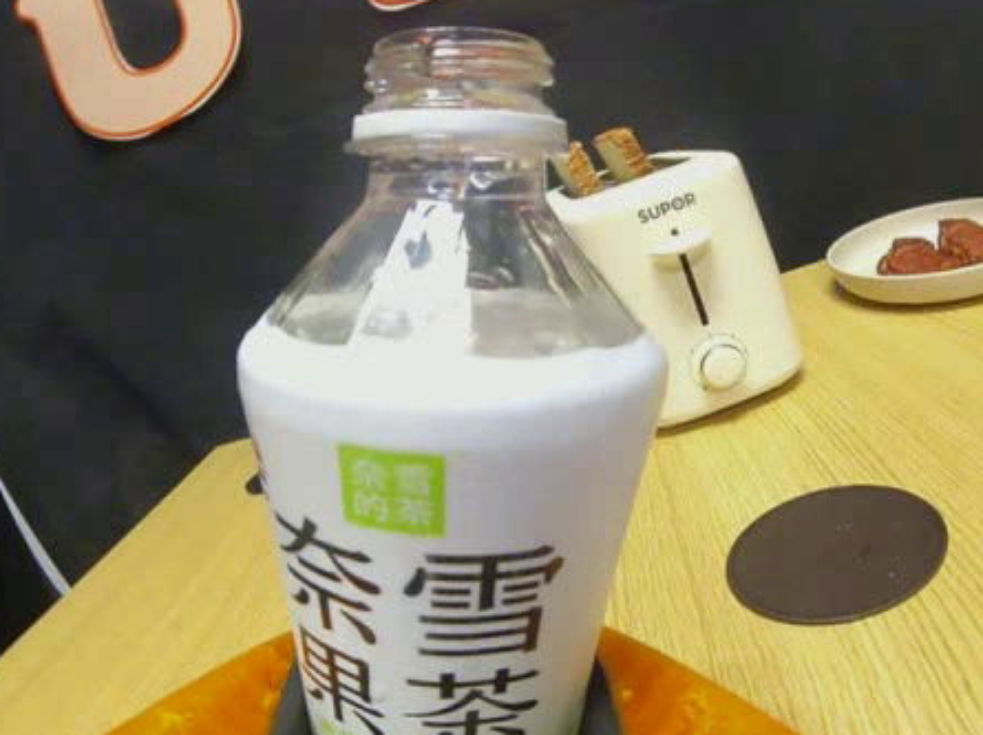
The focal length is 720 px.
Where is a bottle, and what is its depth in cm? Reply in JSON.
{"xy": [453, 367], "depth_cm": 7.8}
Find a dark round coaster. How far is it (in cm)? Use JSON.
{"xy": [836, 555], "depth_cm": 25.1}
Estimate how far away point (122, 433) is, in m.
0.816
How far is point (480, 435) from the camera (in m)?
0.077
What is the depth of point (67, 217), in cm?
74.2
